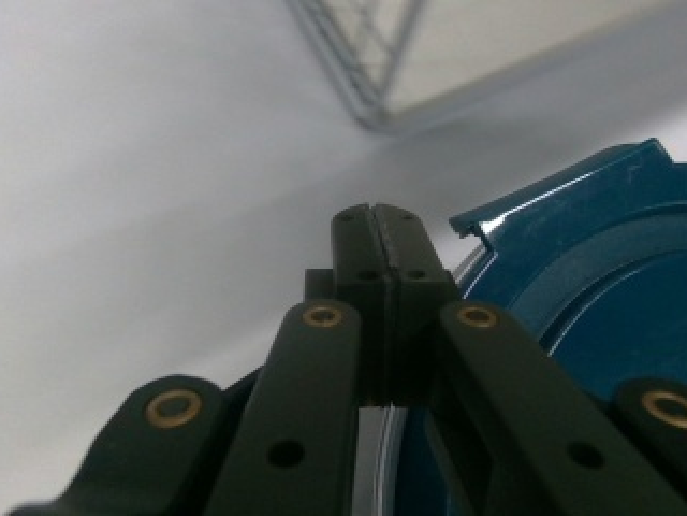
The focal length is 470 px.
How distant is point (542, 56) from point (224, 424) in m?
0.18

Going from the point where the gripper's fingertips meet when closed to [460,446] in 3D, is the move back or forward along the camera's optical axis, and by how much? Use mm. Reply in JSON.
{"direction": "back", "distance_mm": 33}

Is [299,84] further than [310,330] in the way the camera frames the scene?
Yes

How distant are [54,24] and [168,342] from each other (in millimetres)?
117

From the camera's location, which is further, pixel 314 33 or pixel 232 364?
pixel 314 33

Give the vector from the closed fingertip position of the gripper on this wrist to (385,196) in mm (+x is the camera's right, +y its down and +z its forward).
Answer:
(10, -17, 54)

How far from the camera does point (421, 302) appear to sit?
0.278 ft

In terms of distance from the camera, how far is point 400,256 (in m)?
0.09

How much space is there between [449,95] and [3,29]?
156 millimetres

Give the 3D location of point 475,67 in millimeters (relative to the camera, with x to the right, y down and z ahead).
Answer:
(50, -72, 176)

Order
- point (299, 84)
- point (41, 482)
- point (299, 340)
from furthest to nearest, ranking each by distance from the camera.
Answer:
1. point (299, 84)
2. point (41, 482)
3. point (299, 340)

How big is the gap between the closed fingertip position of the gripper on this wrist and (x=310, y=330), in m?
0.04

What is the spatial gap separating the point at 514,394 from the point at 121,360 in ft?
0.39

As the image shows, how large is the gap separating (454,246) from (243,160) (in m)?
0.08

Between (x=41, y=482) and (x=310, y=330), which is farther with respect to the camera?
(x=41, y=482)

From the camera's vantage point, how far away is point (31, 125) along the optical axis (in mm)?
150

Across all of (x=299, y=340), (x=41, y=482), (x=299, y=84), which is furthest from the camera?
(x=299, y=84)

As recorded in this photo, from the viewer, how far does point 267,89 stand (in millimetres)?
165

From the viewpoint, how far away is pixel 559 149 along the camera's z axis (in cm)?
17.5

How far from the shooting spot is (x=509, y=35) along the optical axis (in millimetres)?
178

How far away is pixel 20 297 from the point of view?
13.8 centimetres

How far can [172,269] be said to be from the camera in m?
0.15

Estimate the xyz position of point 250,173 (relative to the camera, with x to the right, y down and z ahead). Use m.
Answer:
(-0.031, -0.028, 0.156)

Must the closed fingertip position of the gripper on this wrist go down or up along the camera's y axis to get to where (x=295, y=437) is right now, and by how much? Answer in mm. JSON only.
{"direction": "down", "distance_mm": 26}

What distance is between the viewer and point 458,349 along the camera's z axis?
2.78 inches

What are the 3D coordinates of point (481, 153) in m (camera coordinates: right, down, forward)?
(0.050, -0.038, 0.170)

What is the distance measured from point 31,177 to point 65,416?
7.5cm
